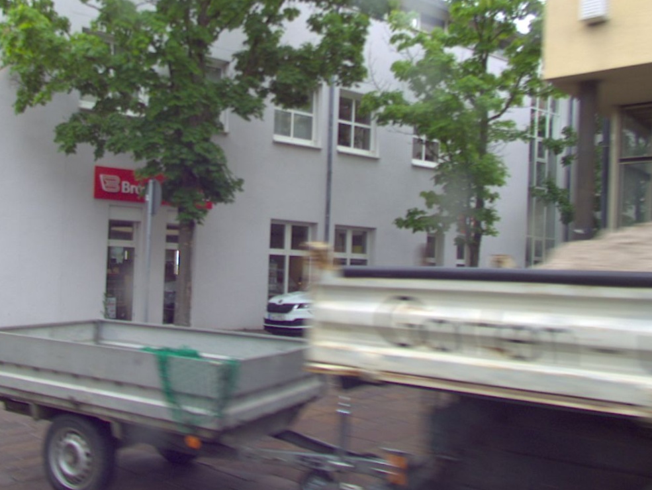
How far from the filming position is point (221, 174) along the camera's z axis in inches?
477

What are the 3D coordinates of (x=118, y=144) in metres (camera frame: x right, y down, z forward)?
(-3.88, -1.84, 11.96)

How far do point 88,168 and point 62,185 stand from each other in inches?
25.5

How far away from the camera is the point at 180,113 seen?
10.6 meters

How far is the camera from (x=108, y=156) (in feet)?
43.2

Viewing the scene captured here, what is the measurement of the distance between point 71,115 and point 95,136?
1.17m

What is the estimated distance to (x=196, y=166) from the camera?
1108 cm

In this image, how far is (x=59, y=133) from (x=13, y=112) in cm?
96

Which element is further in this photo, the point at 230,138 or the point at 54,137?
the point at 230,138

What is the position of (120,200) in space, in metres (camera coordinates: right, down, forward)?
(-4.28, -0.91, 13.32)

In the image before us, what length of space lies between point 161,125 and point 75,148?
1609 mm

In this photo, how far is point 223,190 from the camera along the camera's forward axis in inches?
464

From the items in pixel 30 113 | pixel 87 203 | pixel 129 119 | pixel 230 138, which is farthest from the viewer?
pixel 230 138

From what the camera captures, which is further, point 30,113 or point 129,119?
point 30,113

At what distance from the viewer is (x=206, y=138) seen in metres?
11.1

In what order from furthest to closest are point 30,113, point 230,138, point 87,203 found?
point 230,138 > point 87,203 > point 30,113

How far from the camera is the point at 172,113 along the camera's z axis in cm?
1047

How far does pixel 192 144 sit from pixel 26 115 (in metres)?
3.85

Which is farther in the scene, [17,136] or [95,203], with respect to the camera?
[95,203]

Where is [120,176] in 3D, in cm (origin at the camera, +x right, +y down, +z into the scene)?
(-425, -139, 1322)

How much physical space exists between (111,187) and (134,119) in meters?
2.10

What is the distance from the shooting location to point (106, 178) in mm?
13017

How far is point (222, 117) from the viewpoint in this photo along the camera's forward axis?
15.4 meters
